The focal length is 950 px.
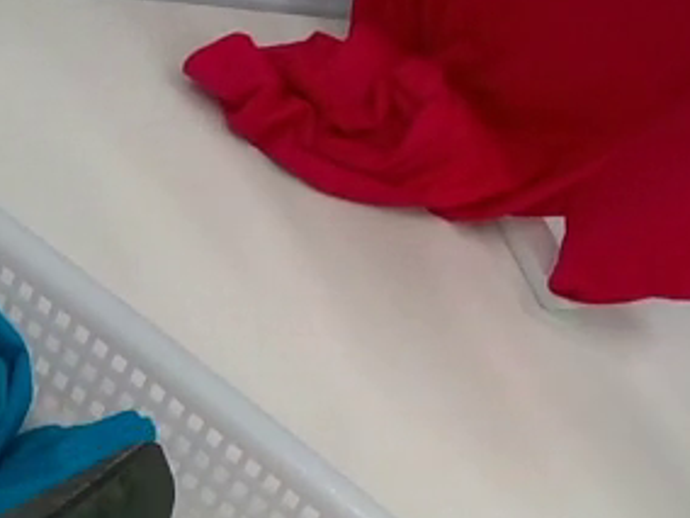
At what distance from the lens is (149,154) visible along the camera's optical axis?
654mm

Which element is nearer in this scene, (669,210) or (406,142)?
(669,210)

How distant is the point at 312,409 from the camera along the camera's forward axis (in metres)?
0.55

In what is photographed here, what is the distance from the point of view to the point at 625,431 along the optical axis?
62.8 cm

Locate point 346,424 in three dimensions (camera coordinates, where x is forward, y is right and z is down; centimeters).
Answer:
(54.8, 0.1, 9.6)

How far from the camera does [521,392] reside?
619 millimetres

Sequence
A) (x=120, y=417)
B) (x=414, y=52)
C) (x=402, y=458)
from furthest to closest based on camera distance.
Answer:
(x=414, y=52), (x=402, y=458), (x=120, y=417)

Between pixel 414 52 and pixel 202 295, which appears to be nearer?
pixel 202 295

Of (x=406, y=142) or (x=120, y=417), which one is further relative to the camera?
(x=406, y=142)

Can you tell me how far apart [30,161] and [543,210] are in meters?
0.35

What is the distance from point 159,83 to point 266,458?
1.277 feet

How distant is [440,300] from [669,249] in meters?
0.16

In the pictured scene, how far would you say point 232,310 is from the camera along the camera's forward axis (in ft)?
1.91

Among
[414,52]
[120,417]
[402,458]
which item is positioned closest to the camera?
[120,417]

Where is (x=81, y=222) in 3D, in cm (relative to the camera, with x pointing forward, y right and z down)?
(58.9, -15.5, -2.0)

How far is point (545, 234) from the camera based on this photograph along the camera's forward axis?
2.430 ft

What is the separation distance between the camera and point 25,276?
0.42m

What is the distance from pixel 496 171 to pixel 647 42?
0.499ft

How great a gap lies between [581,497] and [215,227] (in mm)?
290

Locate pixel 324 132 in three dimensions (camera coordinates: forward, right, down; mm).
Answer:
(700, -13, -90)

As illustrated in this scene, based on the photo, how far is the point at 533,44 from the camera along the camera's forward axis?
687 millimetres

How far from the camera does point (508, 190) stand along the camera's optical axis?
710 mm

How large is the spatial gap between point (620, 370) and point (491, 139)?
199 millimetres
